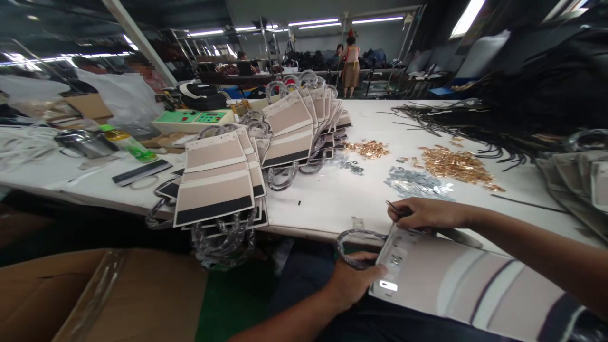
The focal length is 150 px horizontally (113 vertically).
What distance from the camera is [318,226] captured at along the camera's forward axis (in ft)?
1.282

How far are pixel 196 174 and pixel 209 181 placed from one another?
67 mm

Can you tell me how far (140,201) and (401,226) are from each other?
30.67 inches

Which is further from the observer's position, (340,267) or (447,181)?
(447,181)

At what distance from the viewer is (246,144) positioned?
0.527m

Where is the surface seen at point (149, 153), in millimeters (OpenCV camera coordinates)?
(-775, -118, 725)

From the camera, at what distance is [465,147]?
685 mm

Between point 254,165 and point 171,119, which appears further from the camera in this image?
point 171,119

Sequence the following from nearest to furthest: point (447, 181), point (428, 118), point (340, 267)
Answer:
point (340, 267)
point (447, 181)
point (428, 118)

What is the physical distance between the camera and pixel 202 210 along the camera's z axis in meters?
0.428

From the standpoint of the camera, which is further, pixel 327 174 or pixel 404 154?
pixel 404 154

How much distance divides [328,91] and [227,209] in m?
0.655

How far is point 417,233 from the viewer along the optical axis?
0.946 feet

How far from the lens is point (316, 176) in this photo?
1.807 feet

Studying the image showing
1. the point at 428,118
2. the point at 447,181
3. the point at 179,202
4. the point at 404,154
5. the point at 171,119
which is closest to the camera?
the point at 179,202

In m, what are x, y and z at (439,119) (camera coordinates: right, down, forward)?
(0.813, -0.439, 0.940)

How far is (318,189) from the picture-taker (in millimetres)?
501

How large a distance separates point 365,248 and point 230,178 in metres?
0.432

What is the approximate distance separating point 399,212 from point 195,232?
1.523ft

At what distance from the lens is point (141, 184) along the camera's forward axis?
0.568m

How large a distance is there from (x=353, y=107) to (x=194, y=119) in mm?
1159

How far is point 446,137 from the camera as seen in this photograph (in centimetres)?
77.1

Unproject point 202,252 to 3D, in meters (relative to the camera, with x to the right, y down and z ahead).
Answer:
(-0.230, 0.230, 0.321)
